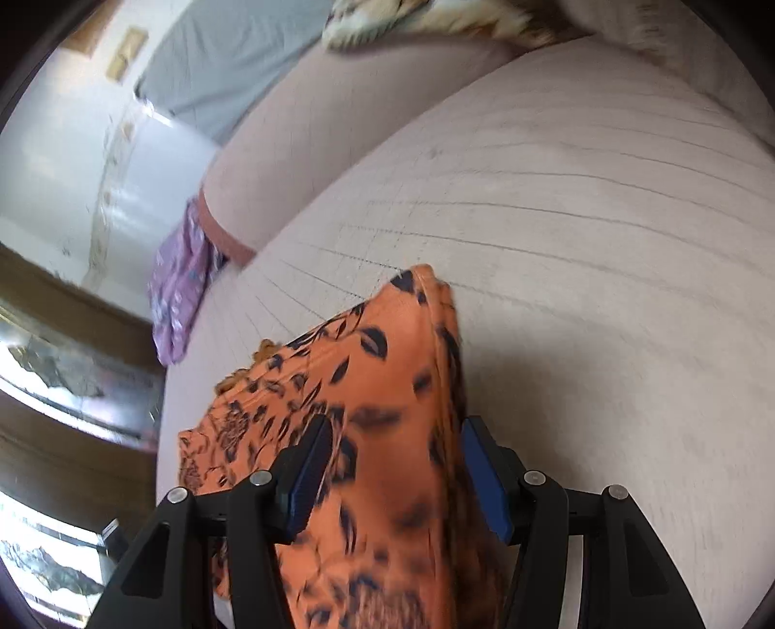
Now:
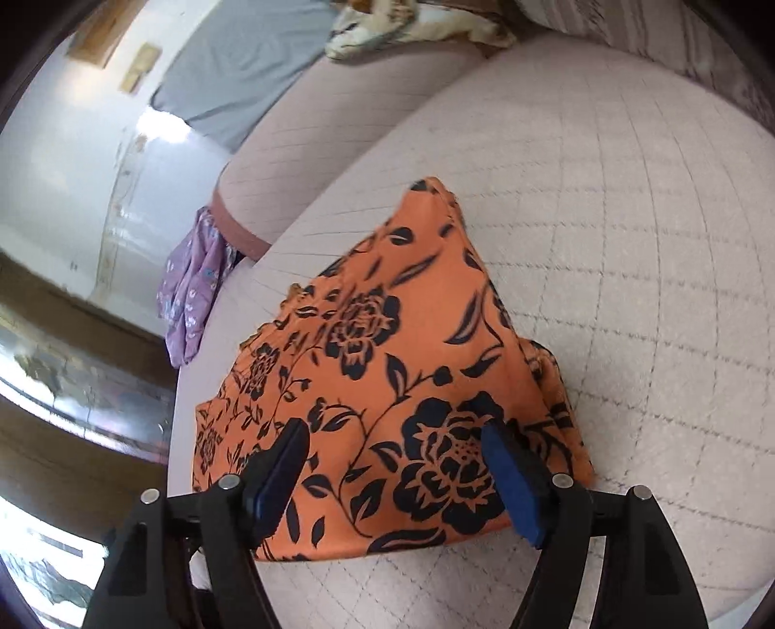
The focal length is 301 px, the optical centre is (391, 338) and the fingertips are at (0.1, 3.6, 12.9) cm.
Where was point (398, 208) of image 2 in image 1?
[374, 294]
